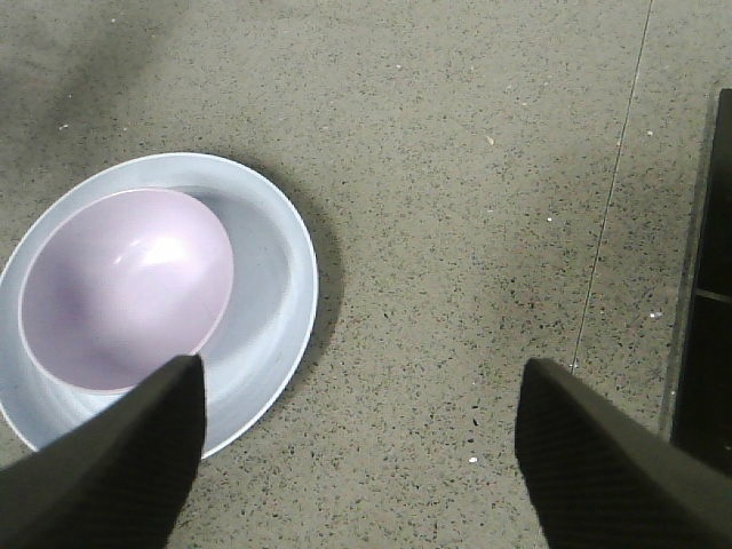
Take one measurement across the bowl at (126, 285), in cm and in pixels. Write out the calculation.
Real span ~ 13.2 cm
Edge pixels: (22, 342), (225, 233)
Span in pixels = sqrt((225 - 22)**2 + (342 - 233)**2) = 230 px
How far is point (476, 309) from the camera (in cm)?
37.6
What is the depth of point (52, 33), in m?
0.535
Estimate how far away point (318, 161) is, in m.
0.439
